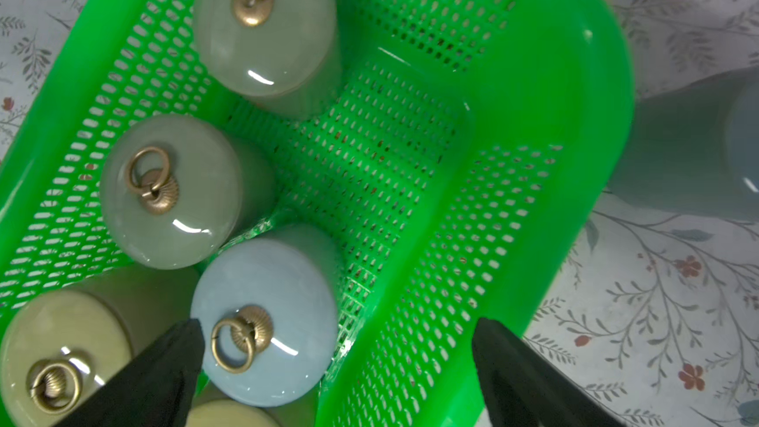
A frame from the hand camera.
How far is it from the fingertips to the green basket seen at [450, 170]?
[1] 18 centimetres
[2] 5 centimetres
[3] 33 centimetres
[4] 9 centimetres
1
